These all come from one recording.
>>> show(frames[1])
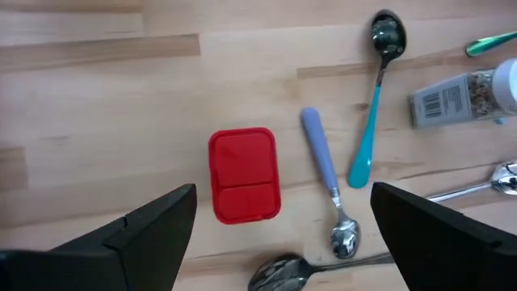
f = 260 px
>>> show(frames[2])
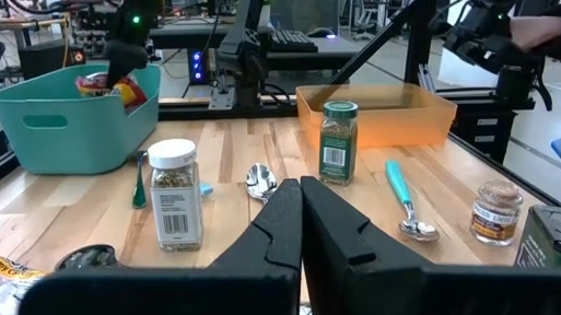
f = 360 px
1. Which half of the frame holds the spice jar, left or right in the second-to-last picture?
Right.
